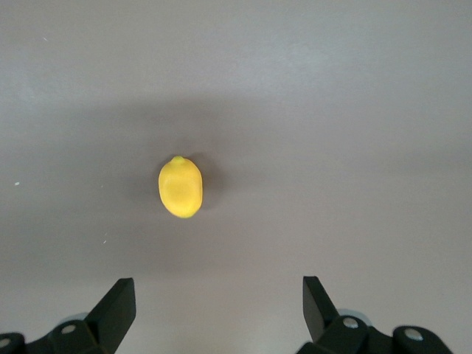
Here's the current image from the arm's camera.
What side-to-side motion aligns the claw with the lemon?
Left by 6.5 cm
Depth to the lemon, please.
About 39.4 cm
